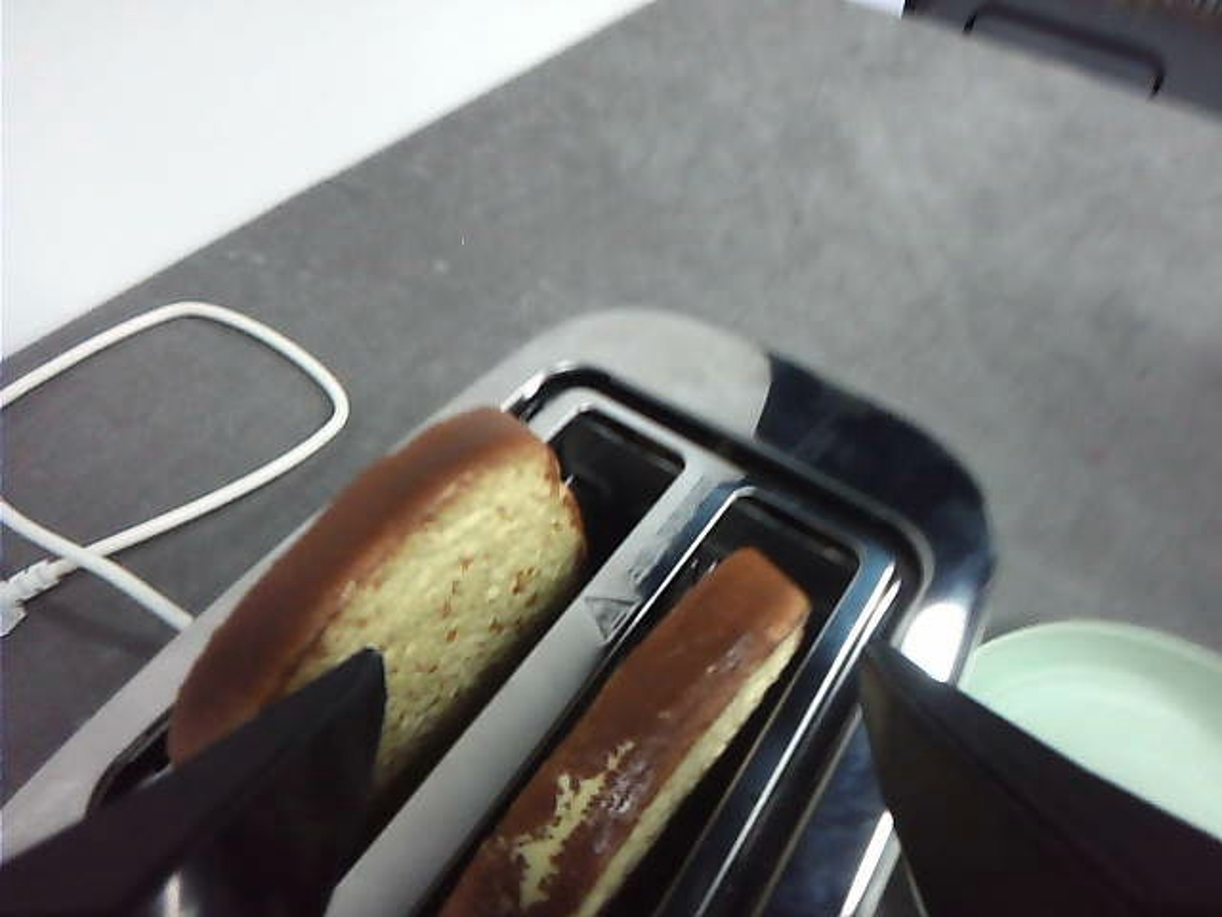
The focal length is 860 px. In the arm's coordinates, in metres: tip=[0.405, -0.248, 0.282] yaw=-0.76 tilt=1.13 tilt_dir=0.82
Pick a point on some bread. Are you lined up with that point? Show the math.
Bread: at (669, 711)
Going straight down, the gripper lands at: (637, 762)
Gap right in the image ≈ 0.006 m
Gap up in the image ≈ 0.008 m
Image right, in the arm's axes = (cos(yaw), sin(yaw)) = (cos(-0.76), sin(-0.76)) = (0.725, -0.689)
Image up, in the arm's axes = (-sin(yaw), cos(yaw)) = (0.689, 0.725)
Move = gap right · image right + gap up · image up = 0.006 · (0.725, -0.689) + 0.008 · (0.689, 0.725) = (0.010, 0.002) m
New position = tip + move = (0.405, -0.248) + (0.010, 0.002) = (0.415, -0.246) m
Distance to move = √(0.010² + 0.002²) = 0.010 m
Lined up (within 0.02 m)? 0.010 < 0.02, so yes
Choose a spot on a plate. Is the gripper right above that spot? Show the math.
Plate: at (1121, 696)
Going straight down, the gripper lands at: (637, 762)
Gap right in the image ≈ 0.219 m
Gap up in the image ≈ 0.137 m
Image right, in the arm's axes = (cos(yaw), sin(yaw)) = (cos(-0.76), sin(-0.76)) = (0.725, -0.689)
Image up, in the arm's axes = (-sin(yaw), cos(yaw)) = (0.689, 0.725)
Move = gap right · image right + gap up · image up = 0.219 · (0.725, -0.689) + 0.137 · (0.689, 0.725) = (0.253, -0.052) m
New position = tip + move = (0.405, -0.248) + (0.253, -0.052) = (0.658, -0.300) m
Distance to move = √(0.253² + (-0.052)²) = 0.258 m
Lined up (within 0.02 m)? 0.258 ≥ 0.02, so no
